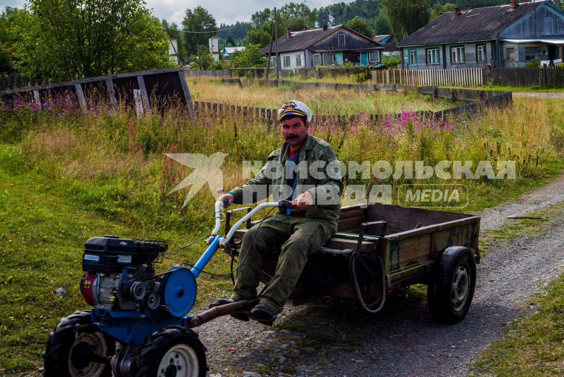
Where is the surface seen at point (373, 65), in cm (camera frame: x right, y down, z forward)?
(957, -1287, 6657)

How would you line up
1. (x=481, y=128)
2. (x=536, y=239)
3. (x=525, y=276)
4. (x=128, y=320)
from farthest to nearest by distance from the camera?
(x=481, y=128) > (x=536, y=239) > (x=525, y=276) > (x=128, y=320)

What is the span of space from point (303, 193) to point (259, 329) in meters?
1.66

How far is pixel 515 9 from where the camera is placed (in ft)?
175

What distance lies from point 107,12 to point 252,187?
13.6 meters

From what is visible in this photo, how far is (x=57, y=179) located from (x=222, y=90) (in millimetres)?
23774

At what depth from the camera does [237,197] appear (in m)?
5.65

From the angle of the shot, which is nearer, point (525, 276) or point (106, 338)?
point (106, 338)

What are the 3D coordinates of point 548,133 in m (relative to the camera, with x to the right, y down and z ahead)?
(7.40, -1.52, 17.27)

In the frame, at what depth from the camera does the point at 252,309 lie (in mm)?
5228

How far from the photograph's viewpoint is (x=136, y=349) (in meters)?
4.37

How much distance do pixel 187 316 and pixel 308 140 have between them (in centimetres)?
193

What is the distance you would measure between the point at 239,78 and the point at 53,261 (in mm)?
38319

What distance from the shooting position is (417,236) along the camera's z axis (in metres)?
5.95

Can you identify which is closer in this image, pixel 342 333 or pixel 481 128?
pixel 342 333

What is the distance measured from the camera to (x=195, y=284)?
4718mm

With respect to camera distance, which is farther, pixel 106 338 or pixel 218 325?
pixel 218 325

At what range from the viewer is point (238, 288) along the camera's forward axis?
17.9 feet

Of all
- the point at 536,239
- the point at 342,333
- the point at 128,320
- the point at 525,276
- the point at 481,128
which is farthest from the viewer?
the point at 481,128

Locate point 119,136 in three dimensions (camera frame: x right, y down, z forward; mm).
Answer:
(-2992, -964, 12208)

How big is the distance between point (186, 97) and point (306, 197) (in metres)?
11.8

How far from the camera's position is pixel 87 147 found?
37.1ft

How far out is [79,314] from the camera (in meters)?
4.57
